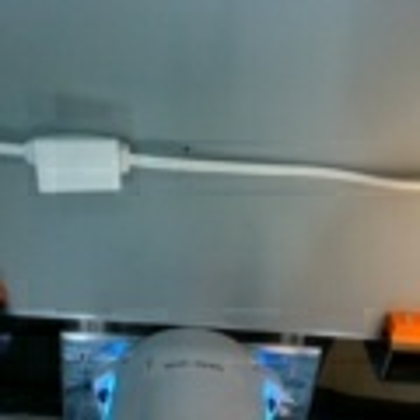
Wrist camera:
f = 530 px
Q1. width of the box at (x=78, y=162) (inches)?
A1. 1.2 inches or so.

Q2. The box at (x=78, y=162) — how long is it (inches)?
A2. 2.1 inches end to end.

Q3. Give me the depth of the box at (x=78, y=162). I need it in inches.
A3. 11.5 inches, roughly.

